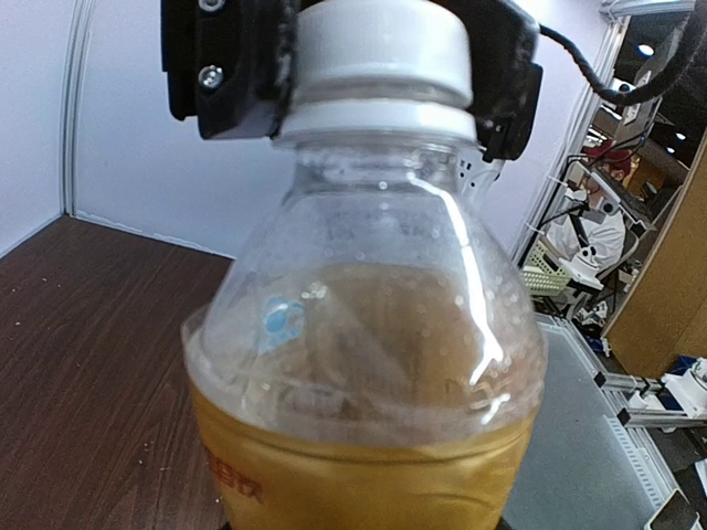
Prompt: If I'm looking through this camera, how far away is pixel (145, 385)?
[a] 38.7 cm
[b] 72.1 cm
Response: a

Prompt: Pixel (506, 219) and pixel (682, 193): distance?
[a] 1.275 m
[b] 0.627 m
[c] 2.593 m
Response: c

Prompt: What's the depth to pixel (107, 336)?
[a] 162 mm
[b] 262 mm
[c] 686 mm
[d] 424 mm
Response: d

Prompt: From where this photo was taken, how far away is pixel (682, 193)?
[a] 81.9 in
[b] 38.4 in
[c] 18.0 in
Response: a

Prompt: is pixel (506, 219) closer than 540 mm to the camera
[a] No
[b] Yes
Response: a

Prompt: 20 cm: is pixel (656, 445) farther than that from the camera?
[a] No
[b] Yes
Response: b

